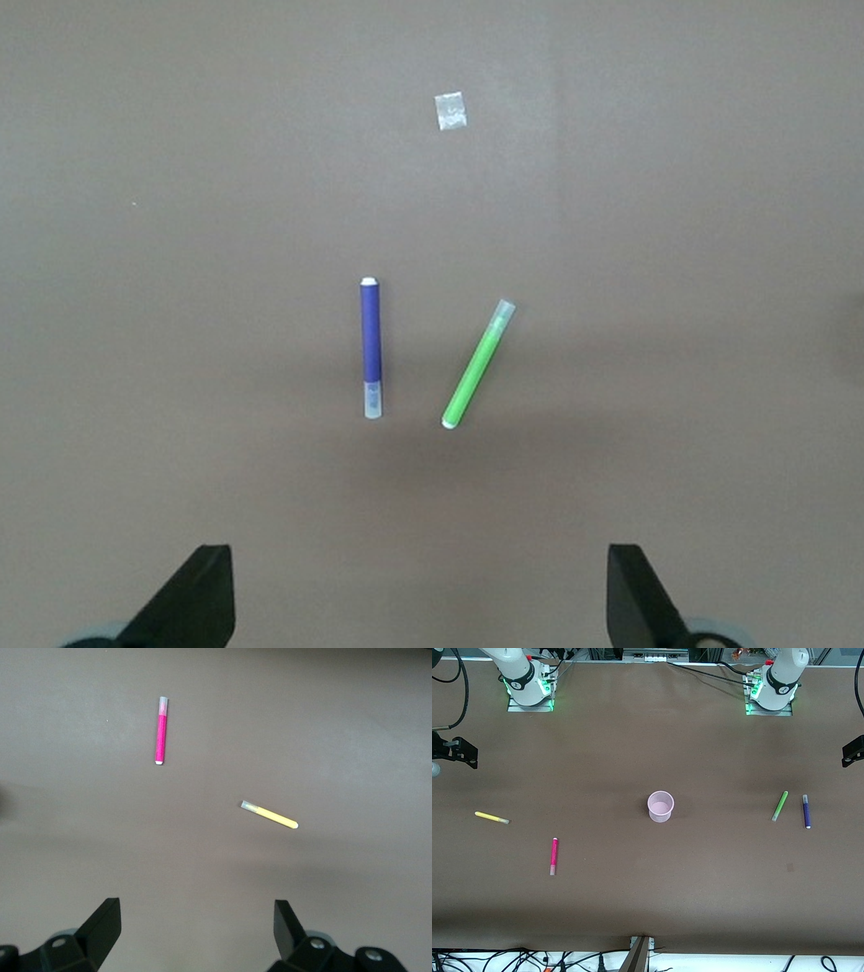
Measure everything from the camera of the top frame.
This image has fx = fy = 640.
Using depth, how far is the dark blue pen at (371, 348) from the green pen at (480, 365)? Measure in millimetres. I get 101 millimetres.
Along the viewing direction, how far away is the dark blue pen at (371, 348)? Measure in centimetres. I'd estimate 59.0 centimetres.
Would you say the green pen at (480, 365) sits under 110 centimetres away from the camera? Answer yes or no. yes
